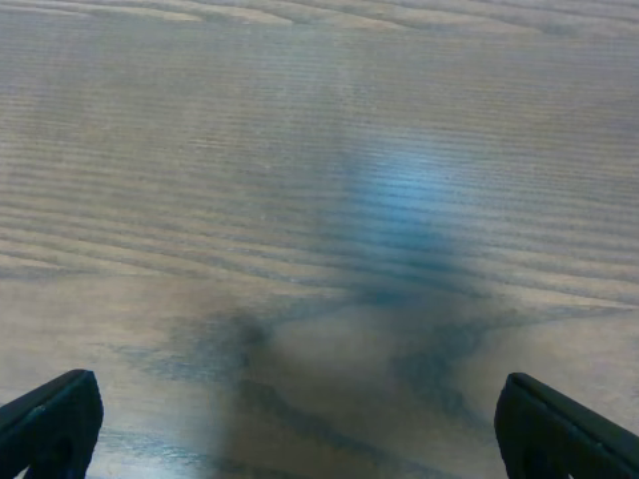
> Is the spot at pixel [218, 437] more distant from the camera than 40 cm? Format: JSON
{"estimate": false}
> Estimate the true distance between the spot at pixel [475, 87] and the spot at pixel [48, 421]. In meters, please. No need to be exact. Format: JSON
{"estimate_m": 0.26}
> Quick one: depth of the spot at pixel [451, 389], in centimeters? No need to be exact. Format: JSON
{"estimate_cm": 18}
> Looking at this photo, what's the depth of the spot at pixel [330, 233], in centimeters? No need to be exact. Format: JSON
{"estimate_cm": 21}
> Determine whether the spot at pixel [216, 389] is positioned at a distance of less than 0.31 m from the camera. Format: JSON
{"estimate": true}
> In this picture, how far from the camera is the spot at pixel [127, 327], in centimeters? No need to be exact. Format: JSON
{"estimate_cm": 19}
